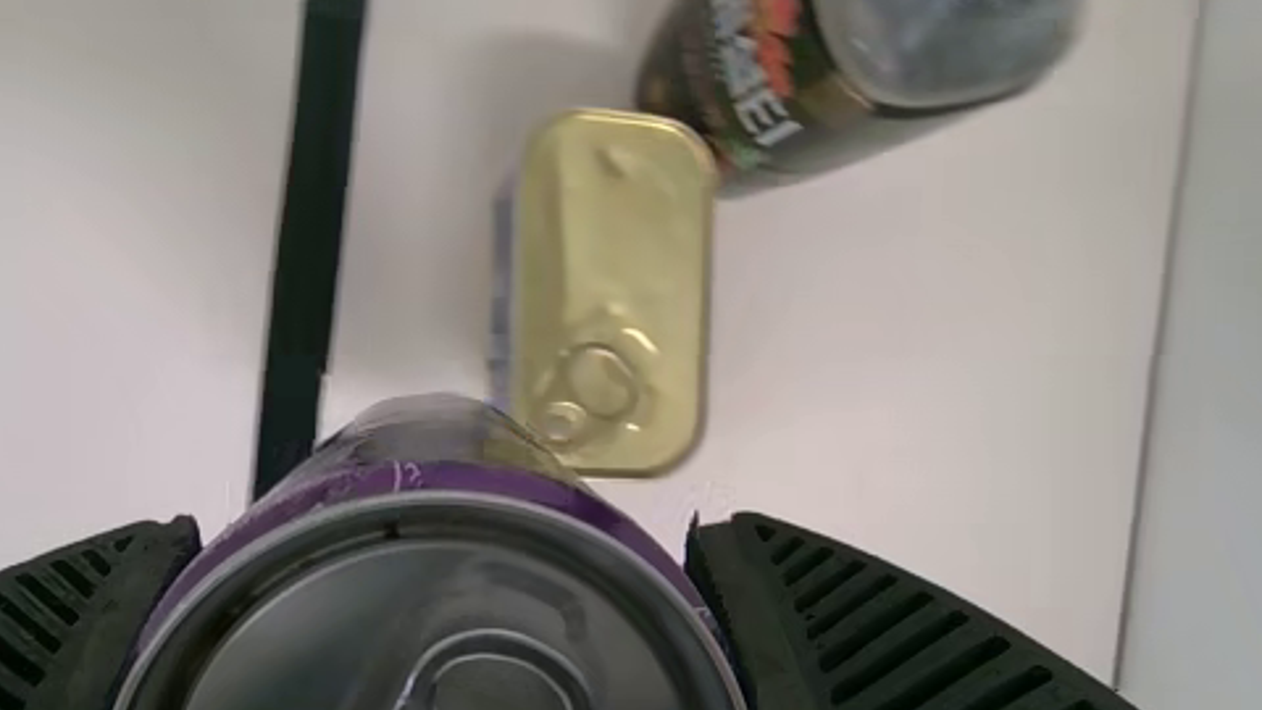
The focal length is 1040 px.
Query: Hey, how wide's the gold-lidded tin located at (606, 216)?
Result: Around 58 mm
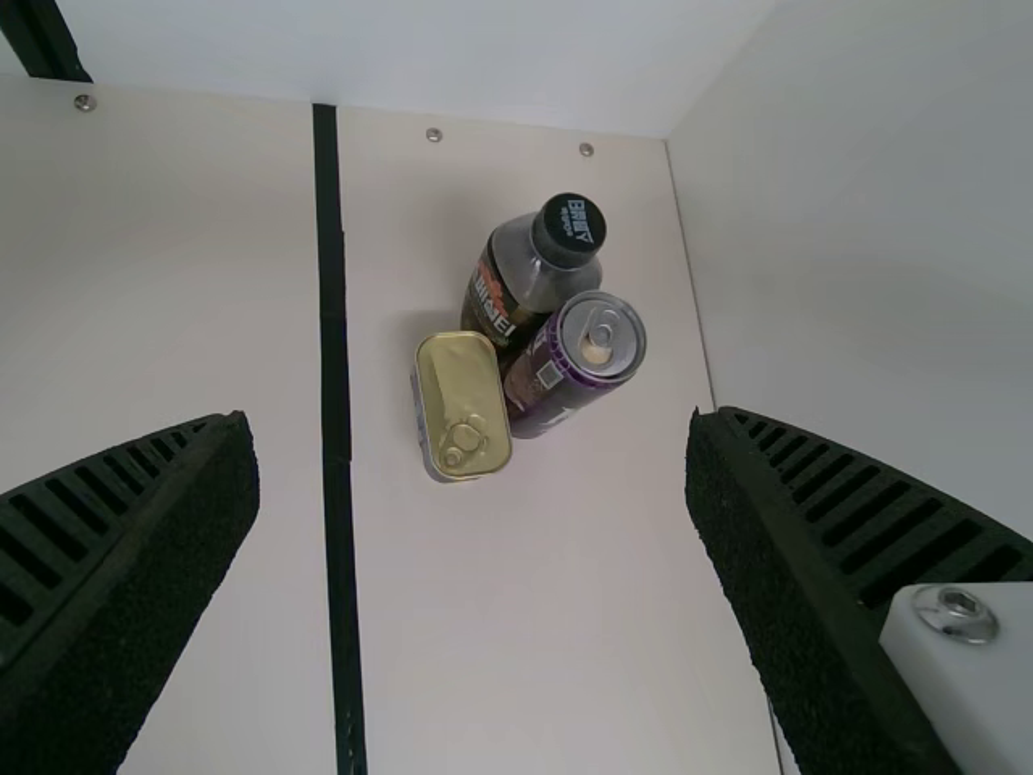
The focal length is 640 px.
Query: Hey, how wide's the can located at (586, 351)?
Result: Around 51 mm
